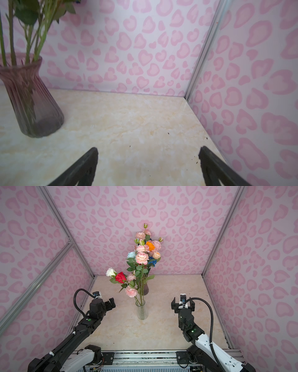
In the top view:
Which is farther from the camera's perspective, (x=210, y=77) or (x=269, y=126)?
(x=210, y=77)

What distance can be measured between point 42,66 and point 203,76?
801mm

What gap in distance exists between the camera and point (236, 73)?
400 mm

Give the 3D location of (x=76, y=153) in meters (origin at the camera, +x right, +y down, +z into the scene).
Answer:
(-0.208, 0.162, 0.300)

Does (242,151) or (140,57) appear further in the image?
(140,57)

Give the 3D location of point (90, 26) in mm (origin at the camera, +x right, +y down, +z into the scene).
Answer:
(-244, -266, 439)

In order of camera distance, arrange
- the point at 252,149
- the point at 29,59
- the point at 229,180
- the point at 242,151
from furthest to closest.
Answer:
the point at 242,151 → the point at 252,149 → the point at 29,59 → the point at 229,180

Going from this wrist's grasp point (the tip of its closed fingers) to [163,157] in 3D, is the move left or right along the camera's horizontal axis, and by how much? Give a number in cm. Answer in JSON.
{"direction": "right", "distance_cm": 4.9}

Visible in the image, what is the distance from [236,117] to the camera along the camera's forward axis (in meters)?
0.388

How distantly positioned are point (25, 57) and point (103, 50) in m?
0.272

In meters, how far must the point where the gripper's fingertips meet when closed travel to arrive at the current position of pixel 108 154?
0.274

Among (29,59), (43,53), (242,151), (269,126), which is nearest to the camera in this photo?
(29,59)

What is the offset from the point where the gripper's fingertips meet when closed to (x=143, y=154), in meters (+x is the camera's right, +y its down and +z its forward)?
(-0.013, 0.129, 0.232)

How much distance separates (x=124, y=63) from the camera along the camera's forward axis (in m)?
0.533

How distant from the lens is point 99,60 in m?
0.510

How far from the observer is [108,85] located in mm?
579

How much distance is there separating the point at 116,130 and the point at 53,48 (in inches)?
17.48

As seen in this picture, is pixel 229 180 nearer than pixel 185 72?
Yes

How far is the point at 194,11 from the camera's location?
454 millimetres

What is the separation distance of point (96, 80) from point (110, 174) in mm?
426

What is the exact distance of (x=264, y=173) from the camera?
301 millimetres

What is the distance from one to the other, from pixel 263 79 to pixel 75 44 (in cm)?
71.4

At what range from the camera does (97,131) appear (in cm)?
36.4

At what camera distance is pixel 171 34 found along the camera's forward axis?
1.612ft

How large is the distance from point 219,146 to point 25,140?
2.247 ft

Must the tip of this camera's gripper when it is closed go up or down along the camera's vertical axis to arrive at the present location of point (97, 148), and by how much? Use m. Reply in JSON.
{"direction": "down", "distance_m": 0.107}

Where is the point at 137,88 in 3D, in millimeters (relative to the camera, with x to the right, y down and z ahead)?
(-63, -25, 614)
